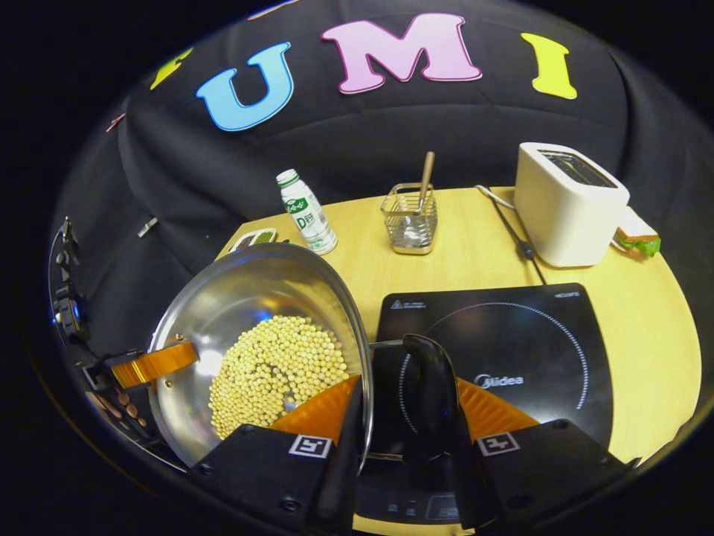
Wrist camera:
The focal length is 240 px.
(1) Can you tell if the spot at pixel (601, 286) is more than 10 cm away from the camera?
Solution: Yes.
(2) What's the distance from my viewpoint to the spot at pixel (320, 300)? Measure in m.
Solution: 0.198 m.
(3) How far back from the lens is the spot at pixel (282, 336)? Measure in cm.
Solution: Looks like 21.6 cm.
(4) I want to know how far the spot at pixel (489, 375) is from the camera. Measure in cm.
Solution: Maybe 19.0 cm.
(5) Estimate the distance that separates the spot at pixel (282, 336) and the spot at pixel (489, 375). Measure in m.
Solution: The distance is about 0.210 m.
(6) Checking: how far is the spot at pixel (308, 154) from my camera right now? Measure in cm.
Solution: I'd estimate 65.8 cm.
